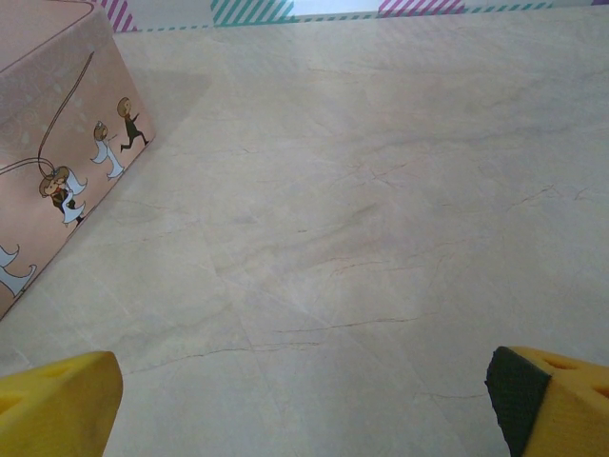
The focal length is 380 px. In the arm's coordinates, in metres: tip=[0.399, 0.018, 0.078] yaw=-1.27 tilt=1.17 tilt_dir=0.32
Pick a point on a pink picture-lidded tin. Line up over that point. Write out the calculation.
Pink picture-lidded tin: at (52, 143)
Where the gripper would land: (315, 433)
Error right in the image ≈ -0.128 m
Error up in the image ≈ 0.123 m
Image right, in the arm's axes = (cos(yaw), sin(yaw)) = (cos(-1.27), sin(-1.27)) = (0.296, -0.955)
Image up, in the arm's axes = (-sin(yaw), cos(yaw)) = (0.955, 0.296)
Move = error right * image right + error up * image up = -0.128 * (0.296, -0.955) + 0.123 * (0.955, 0.296) = (0.080, 0.159) m
Goal = tip + move = (0.399, 0.018) + (0.080, 0.159) = (0.479, 0.177) m
Distance to move = sqrt(0.080^2 + 0.159^2) = 0.178 m
Lined up before the move (within 0.02 m)? 0.178 >= 0.02, so no
